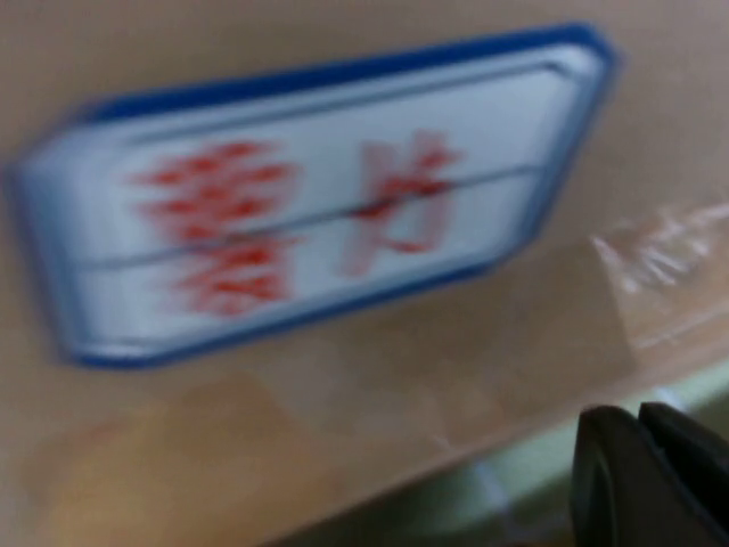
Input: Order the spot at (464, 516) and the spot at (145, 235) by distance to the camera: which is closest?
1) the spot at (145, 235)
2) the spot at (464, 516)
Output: 1) the spot at (145, 235)
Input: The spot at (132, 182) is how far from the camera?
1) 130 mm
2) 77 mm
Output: 2) 77 mm
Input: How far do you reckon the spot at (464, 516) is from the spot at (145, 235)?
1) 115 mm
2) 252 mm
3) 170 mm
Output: 1) 115 mm
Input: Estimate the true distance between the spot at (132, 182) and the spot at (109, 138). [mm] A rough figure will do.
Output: 7 mm
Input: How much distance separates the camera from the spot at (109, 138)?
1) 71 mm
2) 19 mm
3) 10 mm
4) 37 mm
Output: 1) 71 mm
